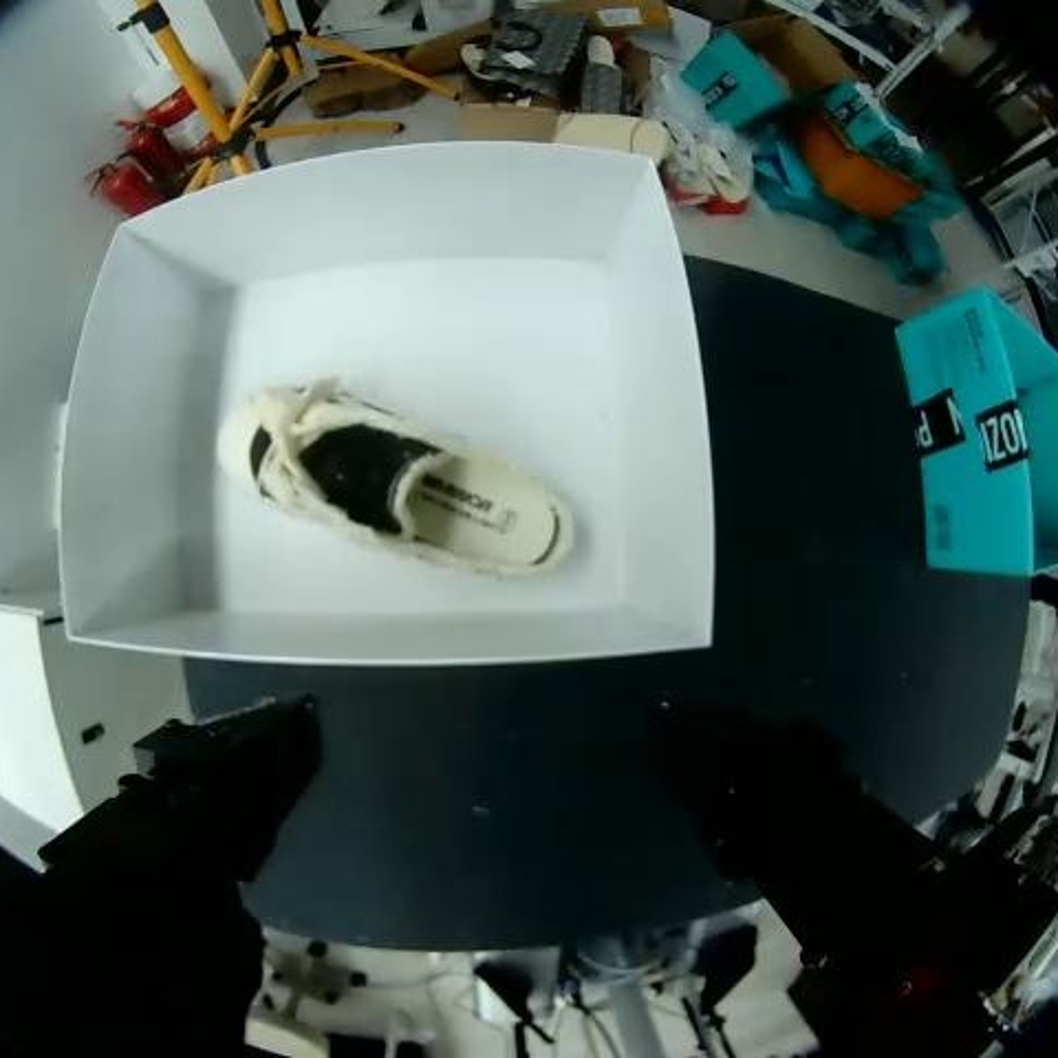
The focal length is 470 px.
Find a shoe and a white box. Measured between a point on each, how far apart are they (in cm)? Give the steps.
Shoe: pixel (336, 461), depth ≈ 28.2 cm
White box: pixel (488, 287), depth ≈ 33.9 cm
Gap across the image ≈ 18.3 cm
Depth gap = 33.9 - 28.2 = 5.7 cm
Straight-line distance = √(gap across the image² + depth gap²) = √(18.3² + 5.7²) = 19.2 cm
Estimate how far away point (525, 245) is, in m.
0.320
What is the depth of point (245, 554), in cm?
34.0
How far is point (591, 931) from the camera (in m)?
0.349
